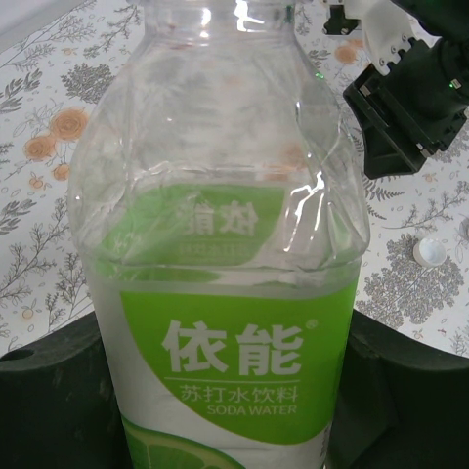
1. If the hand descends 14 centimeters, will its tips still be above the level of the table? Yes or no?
Yes
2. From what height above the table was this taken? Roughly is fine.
37 centimeters
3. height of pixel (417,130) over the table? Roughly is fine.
11 centimeters
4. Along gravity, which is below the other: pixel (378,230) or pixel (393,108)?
Pixel (378,230)
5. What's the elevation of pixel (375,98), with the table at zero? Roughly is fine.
11 centimeters
